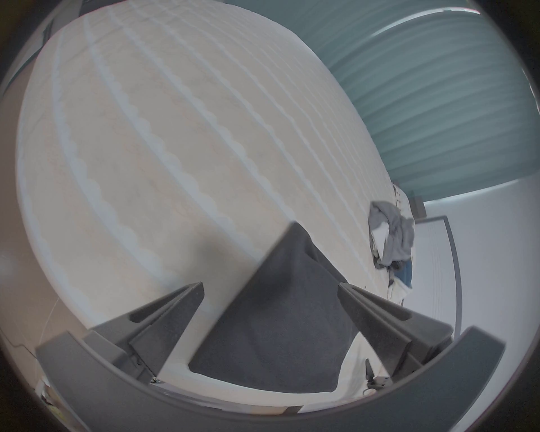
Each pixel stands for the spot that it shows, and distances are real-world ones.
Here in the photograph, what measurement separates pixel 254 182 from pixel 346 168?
12.83 inches

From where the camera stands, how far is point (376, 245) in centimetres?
38.1

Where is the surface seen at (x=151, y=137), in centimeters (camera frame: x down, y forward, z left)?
(-8.1, 11.5, 12.2)

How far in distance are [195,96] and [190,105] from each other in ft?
0.070

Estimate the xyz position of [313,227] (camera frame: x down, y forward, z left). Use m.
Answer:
(0.020, 0.236, -0.073)

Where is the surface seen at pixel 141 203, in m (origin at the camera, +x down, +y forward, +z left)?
(-0.011, 0.105, 0.115)

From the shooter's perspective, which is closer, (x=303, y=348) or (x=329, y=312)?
(x=303, y=348)

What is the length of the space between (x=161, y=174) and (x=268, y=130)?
17.0 centimetres

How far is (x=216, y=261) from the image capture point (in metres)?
0.138

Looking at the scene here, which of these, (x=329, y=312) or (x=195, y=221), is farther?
(x=329, y=312)

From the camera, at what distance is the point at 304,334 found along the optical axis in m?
0.167

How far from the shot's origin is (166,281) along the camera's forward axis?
0.106 metres

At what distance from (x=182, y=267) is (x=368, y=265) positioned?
0.468 m

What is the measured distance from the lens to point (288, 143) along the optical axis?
0.778 ft

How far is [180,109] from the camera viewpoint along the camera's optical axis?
136 millimetres

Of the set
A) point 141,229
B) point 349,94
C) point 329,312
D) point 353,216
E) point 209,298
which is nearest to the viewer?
point 141,229

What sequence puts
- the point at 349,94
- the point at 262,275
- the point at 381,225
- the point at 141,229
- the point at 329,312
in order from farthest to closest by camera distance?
1. the point at 349,94
2. the point at 381,225
3. the point at 329,312
4. the point at 262,275
5. the point at 141,229

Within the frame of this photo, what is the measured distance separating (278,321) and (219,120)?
10.38 inches

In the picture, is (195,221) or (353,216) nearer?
(195,221)

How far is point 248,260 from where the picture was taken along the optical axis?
160 millimetres

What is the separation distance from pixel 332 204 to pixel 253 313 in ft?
0.807

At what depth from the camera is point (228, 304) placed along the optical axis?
0.444 feet

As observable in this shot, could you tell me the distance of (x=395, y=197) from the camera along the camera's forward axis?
94.5 centimetres
